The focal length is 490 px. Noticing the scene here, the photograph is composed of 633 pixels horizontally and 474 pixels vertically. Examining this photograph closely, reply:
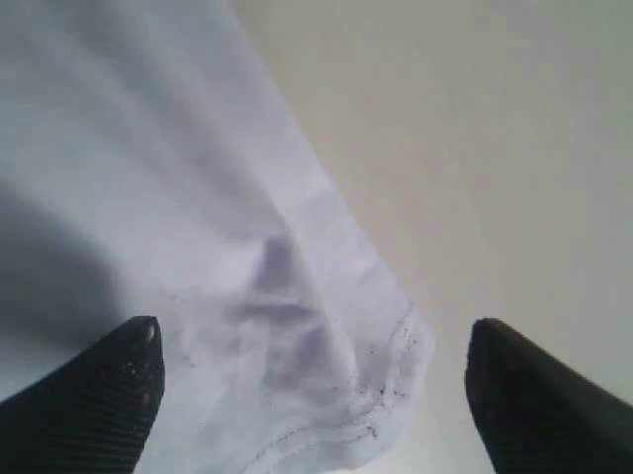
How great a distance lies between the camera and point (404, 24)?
17.4 centimetres

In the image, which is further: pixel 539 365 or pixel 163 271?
pixel 163 271

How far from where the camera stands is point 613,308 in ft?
0.95

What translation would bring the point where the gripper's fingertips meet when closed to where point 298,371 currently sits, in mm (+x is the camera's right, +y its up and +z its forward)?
(-5, -21, 47)

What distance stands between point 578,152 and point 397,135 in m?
0.12

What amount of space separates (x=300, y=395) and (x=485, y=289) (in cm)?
10.0

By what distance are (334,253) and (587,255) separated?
17.2cm

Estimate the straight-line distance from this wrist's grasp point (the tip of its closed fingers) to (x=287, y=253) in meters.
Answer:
0.04

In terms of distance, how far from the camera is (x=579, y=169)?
25.2 centimetres

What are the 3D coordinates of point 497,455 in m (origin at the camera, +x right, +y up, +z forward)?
(0.039, -0.051, 0.105)

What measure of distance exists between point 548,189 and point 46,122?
0.21 metres

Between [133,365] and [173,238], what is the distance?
44 millimetres

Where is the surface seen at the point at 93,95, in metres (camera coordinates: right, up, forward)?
(-0.055, 0.030, 0.121)

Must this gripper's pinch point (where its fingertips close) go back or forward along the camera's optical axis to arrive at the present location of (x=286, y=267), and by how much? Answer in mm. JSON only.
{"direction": "forward", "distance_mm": 39}

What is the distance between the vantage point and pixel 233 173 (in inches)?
5.70

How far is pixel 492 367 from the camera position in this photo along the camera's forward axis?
10.6 cm

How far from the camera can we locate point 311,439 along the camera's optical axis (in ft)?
0.57

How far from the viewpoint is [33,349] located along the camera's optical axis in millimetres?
122

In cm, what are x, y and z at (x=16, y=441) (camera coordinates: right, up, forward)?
(-4.1, -3.0, 6.7)

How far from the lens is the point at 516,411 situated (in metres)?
0.10

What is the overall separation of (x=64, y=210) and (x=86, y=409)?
0.06 meters

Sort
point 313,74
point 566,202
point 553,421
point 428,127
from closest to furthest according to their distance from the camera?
point 553,421 → point 313,74 → point 428,127 → point 566,202

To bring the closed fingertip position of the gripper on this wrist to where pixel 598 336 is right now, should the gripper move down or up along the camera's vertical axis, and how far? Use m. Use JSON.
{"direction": "down", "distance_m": 0.037}

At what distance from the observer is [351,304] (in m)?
0.18

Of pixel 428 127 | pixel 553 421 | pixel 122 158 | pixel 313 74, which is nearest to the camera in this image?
pixel 553 421

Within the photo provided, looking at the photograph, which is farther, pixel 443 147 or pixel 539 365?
pixel 443 147

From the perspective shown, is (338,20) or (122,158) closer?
(122,158)
